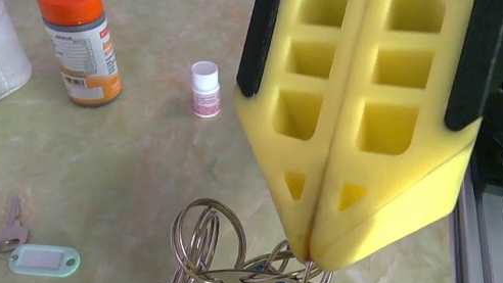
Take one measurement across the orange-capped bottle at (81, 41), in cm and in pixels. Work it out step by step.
True span ≈ 5.0 cm
Opposite edges: (54, 50), (109, 33)
Span in the image = sqrt((109 - 54)^2 + (50 - 33)^2) = 58 px
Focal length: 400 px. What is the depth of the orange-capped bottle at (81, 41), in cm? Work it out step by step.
Depth = focal length * true span / span in the image = 400 * 5.0 / 58 = 34.5 cm
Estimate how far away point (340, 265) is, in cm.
8.5
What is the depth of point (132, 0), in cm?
57.3
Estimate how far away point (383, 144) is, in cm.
8.6
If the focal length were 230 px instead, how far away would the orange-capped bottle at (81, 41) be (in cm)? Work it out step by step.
Depth = focal length * true span / span in the image = 230 * 5.0 / 58 = 19.8 cm
